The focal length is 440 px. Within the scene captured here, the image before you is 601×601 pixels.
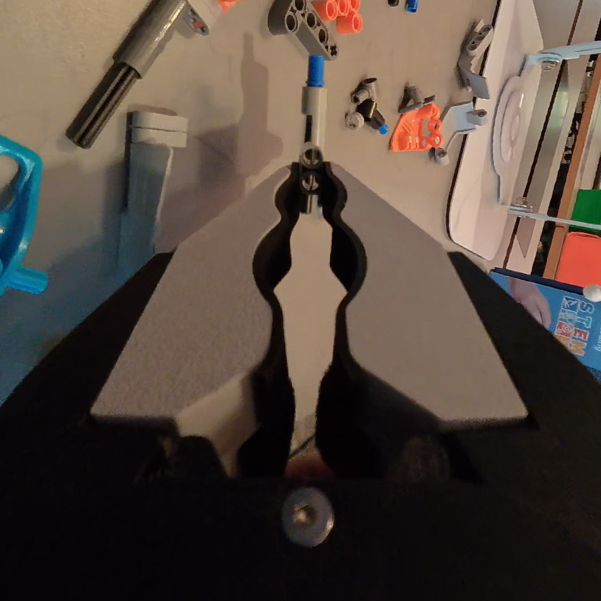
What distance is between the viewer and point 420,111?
0.225 m

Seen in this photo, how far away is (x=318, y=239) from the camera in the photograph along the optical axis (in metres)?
0.195

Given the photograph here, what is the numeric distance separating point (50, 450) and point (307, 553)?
0.120 feet

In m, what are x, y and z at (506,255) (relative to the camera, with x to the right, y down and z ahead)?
(0.236, -0.058, 0.497)

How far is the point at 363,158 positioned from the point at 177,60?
111mm

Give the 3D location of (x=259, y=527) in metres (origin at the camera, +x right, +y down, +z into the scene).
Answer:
(-0.004, 0.023, 0.055)

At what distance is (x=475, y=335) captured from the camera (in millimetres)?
78

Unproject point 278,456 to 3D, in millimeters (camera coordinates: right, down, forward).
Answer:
(-8, 61, 205)

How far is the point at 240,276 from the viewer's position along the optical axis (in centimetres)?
8.9

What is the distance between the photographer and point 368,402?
7.5cm

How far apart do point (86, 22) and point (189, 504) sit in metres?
0.102

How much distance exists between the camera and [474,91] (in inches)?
10.45

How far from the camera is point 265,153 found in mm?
153

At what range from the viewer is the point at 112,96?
100mm

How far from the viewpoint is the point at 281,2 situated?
13.1 cm

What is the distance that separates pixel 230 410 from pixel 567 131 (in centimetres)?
74.4
